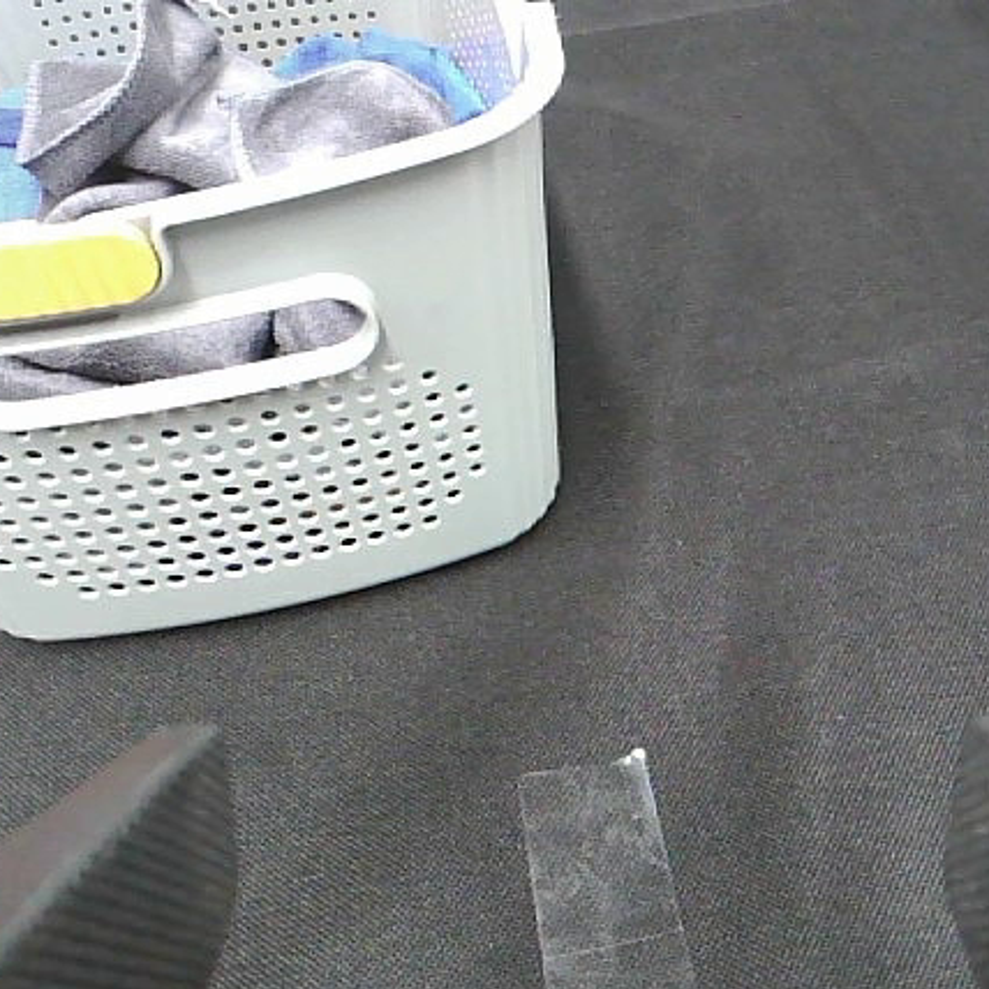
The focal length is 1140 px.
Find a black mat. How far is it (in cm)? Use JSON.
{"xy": [895, 347], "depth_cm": 52.3}
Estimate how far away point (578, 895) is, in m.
0.365
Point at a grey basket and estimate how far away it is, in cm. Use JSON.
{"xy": [250, 495], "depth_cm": 38.2}
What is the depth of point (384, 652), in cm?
42.7
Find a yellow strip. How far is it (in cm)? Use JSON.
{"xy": [5, 283], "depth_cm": 29.0}
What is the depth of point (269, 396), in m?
0.350
